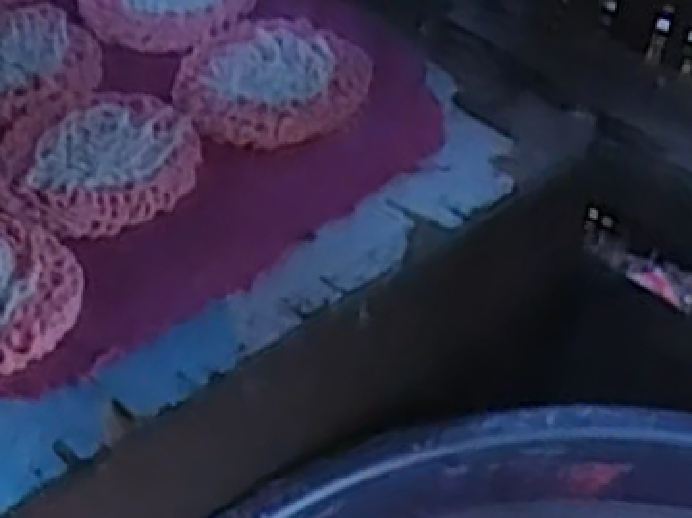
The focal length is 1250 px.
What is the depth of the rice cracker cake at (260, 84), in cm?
51.6
